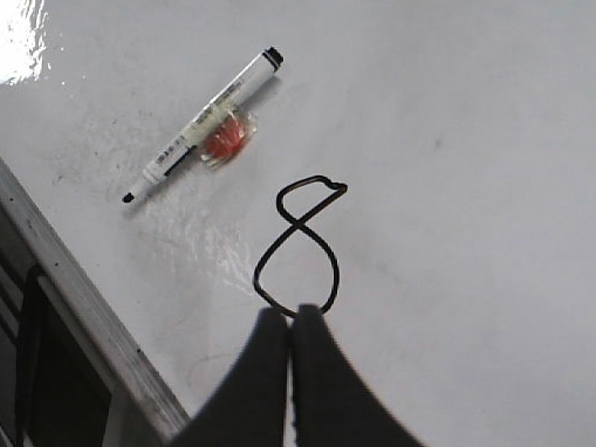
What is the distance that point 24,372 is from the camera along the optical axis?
0.612 m

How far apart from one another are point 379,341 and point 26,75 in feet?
1.230

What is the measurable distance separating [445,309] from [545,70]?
143 mm

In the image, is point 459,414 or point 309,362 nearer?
point 309,362

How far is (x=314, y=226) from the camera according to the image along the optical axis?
1.093 feet

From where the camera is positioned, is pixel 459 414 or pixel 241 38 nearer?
pixel 459 414

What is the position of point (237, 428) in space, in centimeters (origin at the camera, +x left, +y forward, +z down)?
(0.8, 7.6, 2.7)

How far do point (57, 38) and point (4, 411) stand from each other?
0.445 m

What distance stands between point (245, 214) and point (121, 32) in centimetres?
21.2

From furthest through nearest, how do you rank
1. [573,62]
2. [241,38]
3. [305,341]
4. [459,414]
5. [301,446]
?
[241,38]
[573,62]
[459,414]
[305,341]
[301,446]

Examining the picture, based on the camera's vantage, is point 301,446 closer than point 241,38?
Yes

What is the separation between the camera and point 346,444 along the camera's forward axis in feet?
0.246

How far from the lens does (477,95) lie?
0.324 meters

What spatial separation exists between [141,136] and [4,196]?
0.116m

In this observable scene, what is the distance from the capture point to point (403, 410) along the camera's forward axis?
282mm

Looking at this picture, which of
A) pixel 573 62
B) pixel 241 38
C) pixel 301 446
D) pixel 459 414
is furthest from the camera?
pixel 241 38

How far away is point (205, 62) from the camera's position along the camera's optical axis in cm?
41.2

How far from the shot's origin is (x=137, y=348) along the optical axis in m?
0.344

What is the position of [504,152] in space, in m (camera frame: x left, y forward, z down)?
(-0.110, 0.307, -0.038)

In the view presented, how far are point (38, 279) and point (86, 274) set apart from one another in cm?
7.0

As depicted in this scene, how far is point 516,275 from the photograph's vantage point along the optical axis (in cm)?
28.4

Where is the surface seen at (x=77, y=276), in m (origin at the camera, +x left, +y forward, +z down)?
(0.144, 0.378, 0.035)

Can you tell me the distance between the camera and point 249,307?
33.0 cm
